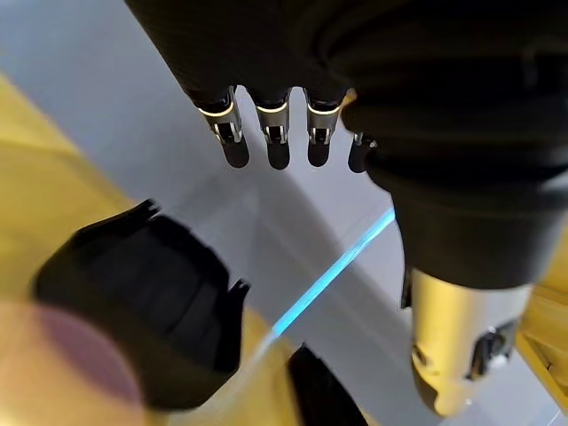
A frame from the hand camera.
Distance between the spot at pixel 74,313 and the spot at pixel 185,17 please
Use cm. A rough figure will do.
19

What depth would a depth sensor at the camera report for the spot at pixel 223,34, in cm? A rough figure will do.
7

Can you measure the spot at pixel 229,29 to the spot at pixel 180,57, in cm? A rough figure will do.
2

